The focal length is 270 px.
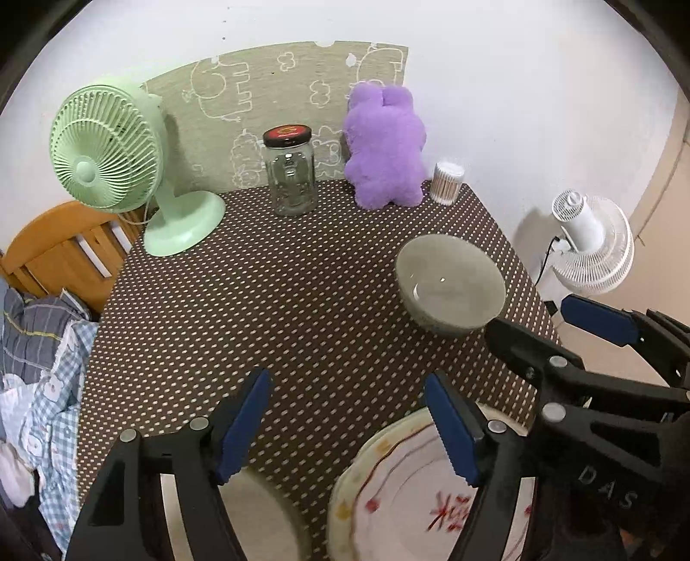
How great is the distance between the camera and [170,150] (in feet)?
1.20

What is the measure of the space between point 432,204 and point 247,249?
1.084 feet

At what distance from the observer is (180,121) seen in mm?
325

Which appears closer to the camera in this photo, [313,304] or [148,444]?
[148,444]

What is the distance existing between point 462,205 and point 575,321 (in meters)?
0.40

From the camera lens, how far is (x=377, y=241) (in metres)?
0.38

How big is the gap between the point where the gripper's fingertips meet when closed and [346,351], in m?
0.15

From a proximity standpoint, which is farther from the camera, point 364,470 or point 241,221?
point 241,221

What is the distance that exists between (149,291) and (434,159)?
57.8 centimetres

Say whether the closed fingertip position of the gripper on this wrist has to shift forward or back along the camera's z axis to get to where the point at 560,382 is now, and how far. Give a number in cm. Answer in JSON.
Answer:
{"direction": "back", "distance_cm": 6.8}

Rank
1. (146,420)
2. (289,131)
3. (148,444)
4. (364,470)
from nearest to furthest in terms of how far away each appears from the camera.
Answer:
(148,444), (364,470), (146,420), (289,131)

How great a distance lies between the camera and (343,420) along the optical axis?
9.44 inches

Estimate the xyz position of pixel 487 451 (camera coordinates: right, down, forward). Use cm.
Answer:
(4.4, 4.8, 6.5)

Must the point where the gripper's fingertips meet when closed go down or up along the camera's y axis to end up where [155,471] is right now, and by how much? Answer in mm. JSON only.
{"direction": "down", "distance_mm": 24}

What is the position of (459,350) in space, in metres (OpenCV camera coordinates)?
(0.130, 0.059, 0.285)

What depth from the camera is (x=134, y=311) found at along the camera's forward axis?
0.989 feet

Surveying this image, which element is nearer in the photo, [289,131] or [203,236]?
[289,131]

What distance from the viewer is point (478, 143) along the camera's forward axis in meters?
0.44

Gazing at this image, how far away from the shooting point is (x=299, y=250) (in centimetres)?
37.0

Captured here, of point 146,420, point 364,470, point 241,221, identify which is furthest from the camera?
point 241,221

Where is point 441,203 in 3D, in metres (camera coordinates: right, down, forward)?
(0.176, -0.181, 0.449)

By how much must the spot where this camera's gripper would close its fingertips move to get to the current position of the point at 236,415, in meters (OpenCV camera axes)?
(-0.038, 0.005, -0.050)

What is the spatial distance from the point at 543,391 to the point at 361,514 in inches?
6.46

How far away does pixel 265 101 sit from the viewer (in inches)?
13.49

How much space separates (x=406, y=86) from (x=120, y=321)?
0.61 m

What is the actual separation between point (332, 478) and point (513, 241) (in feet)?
2.68

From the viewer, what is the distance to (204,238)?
1.264 ft
